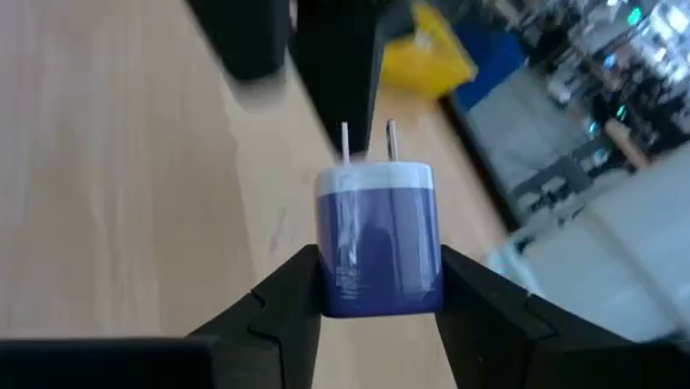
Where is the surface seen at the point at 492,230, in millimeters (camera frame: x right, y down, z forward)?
(152, 37, 402)

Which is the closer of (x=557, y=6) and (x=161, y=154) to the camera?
(x=161, y=154)

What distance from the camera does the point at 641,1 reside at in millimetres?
4009

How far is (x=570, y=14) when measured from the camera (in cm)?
436.3

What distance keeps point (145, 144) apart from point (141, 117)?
19 mm

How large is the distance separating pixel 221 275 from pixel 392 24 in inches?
5.41

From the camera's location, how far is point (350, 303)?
3.39 inches

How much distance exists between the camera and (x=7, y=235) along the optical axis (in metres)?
0.14

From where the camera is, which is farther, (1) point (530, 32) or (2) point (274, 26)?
(1) point (530, 32)

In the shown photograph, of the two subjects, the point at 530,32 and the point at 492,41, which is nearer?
the point at 492,41

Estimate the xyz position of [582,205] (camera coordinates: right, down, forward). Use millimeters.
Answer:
(174, 8, 287)

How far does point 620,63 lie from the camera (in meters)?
4.03

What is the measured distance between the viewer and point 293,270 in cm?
8.7

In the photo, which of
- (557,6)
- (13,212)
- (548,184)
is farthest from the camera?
(557,6)

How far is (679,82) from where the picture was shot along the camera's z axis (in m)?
3.63

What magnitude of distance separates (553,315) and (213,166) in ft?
0.62

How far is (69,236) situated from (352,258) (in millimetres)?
128

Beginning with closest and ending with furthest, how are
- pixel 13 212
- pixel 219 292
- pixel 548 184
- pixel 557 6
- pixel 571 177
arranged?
1. pixel 13 212
2. pixel 219 292
3. pixel 571 177
4. pixel 548 184
5. pixel 557 6

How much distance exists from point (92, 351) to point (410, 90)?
0.46m

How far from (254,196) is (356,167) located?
14.3 centimetres

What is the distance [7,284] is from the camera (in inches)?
5.13

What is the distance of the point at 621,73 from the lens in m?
4.00

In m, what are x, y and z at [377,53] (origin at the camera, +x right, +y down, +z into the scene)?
(0.013, -0.058, 0.158)
